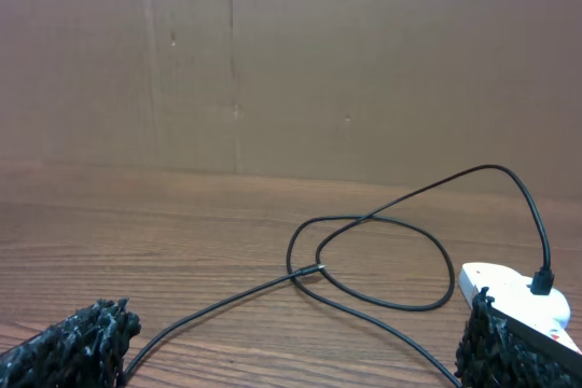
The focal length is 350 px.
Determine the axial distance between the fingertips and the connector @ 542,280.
0.158 metres

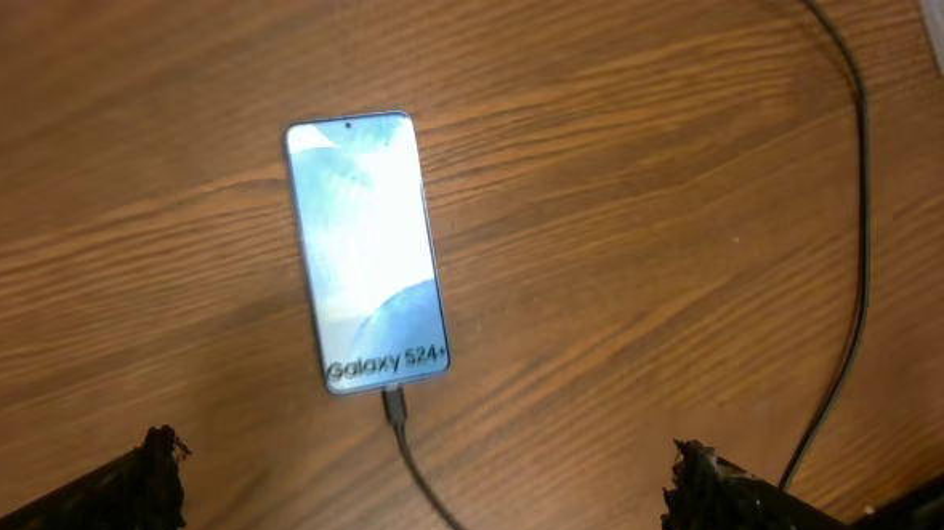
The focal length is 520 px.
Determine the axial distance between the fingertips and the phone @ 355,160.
0.233 metres

